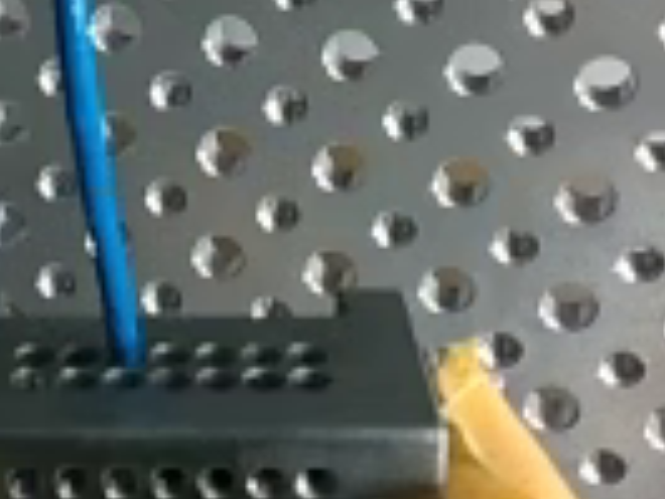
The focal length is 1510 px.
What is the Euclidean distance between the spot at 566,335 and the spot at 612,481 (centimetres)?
3.0cm
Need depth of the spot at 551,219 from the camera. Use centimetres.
25.7cm
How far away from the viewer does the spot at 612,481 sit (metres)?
0.278m
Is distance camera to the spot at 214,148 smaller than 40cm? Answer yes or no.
yes
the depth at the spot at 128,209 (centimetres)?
26.7cm
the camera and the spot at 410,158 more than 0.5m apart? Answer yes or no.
no
